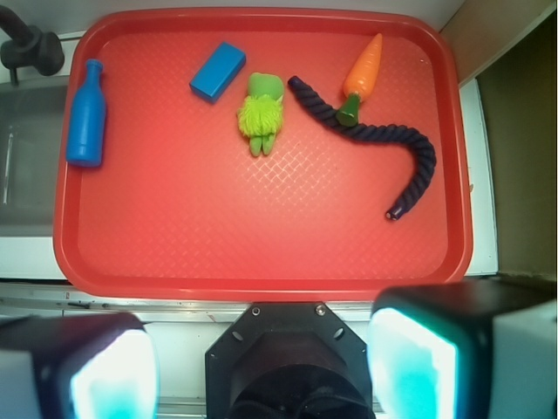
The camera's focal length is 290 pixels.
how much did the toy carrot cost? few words Can't tell from the photo
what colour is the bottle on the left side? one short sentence The bottle is blue.
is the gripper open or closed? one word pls Open
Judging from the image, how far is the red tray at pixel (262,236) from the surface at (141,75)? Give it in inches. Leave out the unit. 8.5
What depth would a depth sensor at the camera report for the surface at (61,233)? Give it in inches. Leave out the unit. 10.7
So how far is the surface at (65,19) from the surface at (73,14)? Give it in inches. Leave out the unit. 0.5
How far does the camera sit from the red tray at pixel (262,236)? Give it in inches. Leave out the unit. 11.4
